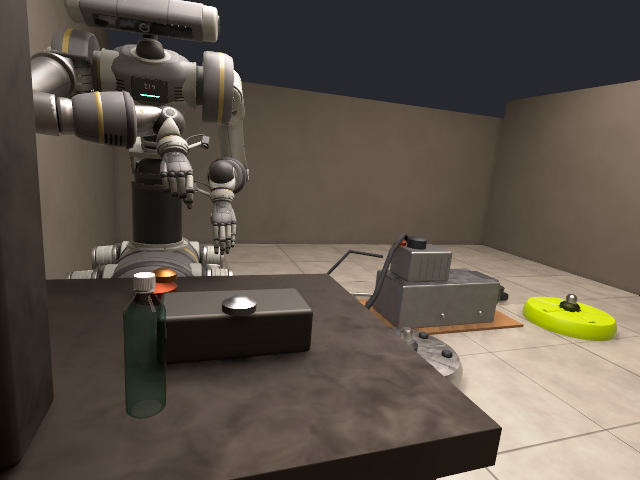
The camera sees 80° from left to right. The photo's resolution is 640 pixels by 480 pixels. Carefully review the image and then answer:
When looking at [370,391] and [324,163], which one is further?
[324,163]

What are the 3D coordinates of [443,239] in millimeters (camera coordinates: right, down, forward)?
(1555, -6, 4820)

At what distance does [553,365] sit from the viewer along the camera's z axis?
1.919m

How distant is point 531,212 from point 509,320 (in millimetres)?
2369

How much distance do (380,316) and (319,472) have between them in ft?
6.358

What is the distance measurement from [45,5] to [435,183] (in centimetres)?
390.1

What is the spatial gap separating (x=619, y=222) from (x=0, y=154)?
4.281 metres

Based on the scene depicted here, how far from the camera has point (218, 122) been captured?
3.694 ft

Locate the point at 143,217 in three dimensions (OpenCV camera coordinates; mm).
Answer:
(-572, -73, 1240)

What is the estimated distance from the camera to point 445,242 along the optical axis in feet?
15.879

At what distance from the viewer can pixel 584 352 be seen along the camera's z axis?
2.093 m

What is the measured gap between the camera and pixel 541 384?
5.686 feet

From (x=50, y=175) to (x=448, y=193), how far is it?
404.6 centimetres

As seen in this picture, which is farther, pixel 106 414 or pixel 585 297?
pixel 585 297

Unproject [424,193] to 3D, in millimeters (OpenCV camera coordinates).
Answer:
(1253, -557, 4588)

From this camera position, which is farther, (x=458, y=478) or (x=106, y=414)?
(x=458, y=478)

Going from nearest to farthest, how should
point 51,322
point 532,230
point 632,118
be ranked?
1. point 51,322
2. point 632,118
3. point 532,230

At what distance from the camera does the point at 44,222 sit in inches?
72.02

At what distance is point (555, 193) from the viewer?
13.212 ft

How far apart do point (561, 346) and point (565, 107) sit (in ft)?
9.486

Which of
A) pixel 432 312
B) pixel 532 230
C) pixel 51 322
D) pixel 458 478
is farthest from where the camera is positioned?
pixel 532 230

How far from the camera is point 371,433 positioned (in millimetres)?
481

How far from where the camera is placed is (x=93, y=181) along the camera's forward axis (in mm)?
2766
